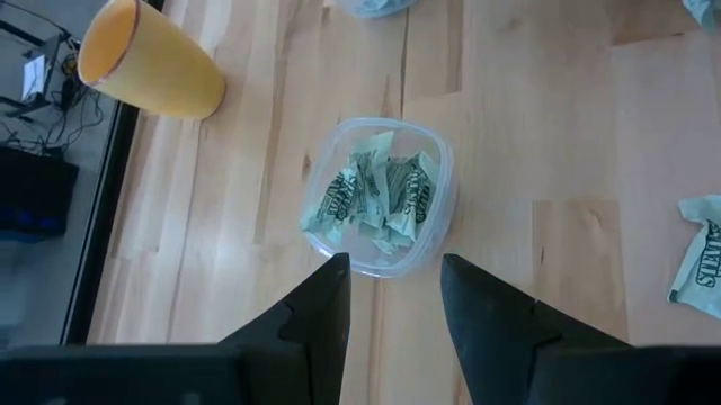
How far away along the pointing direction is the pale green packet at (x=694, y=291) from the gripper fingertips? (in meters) Approx. 0.05m.
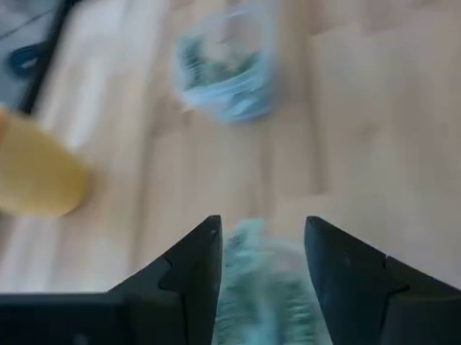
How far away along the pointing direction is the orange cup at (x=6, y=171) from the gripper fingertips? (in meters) Approx. 0.14m.
